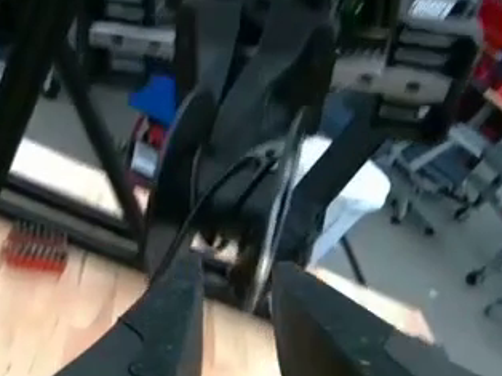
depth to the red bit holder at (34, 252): 57 cm
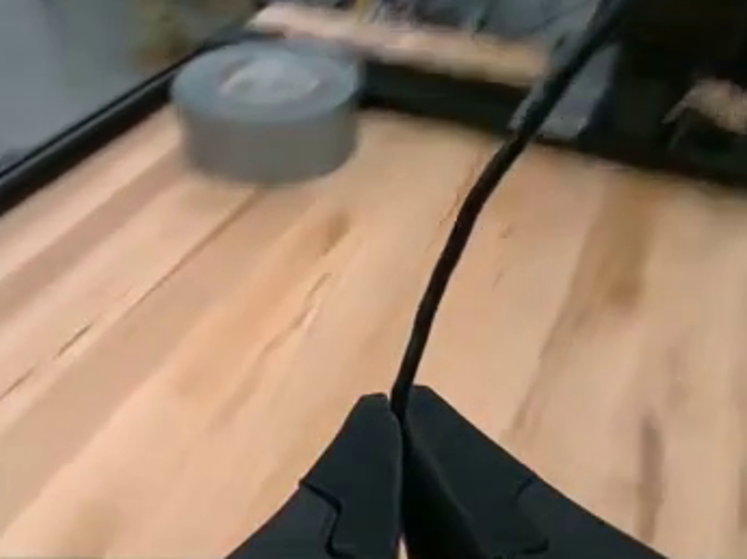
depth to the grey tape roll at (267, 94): 51 cm
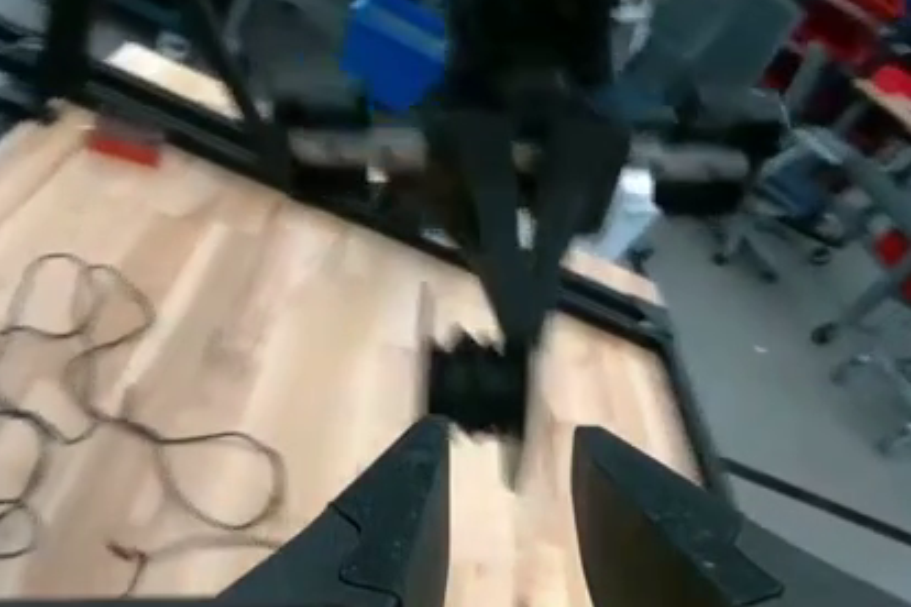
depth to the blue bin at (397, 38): 199 cm
